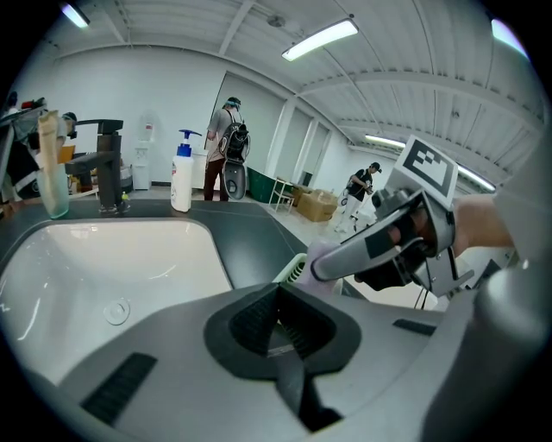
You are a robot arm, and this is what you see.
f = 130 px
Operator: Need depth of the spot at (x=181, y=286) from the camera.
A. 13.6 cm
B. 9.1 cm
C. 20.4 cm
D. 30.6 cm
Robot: A.
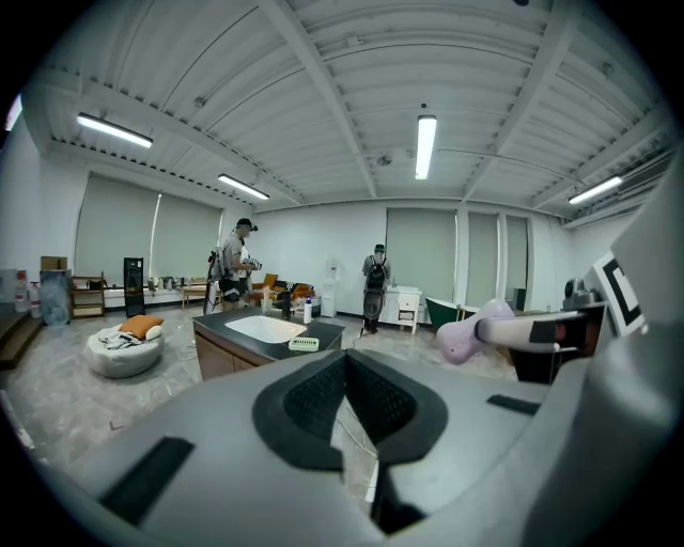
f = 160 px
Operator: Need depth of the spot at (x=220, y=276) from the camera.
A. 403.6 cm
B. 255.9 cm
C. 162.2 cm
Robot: C.
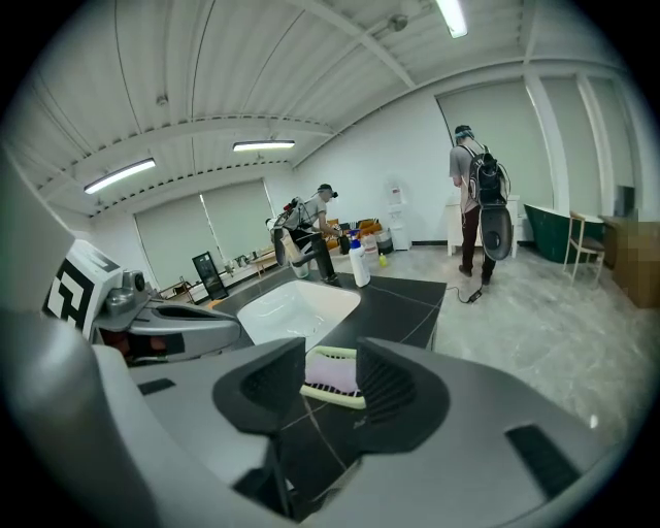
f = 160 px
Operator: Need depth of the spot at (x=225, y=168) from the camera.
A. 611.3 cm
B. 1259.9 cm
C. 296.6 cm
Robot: C.
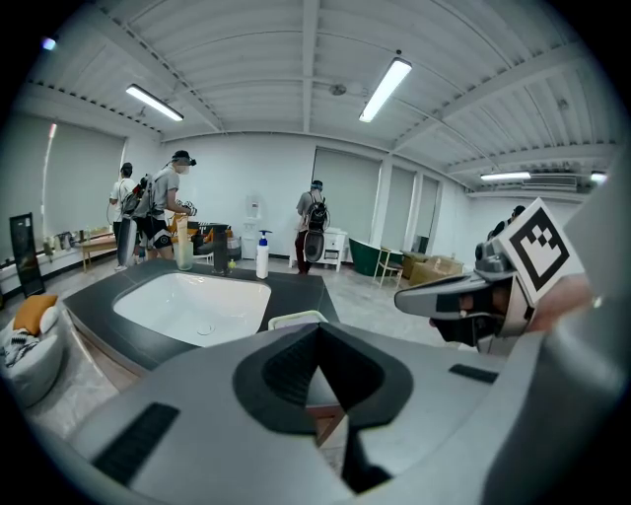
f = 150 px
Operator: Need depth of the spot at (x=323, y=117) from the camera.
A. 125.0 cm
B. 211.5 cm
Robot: B.
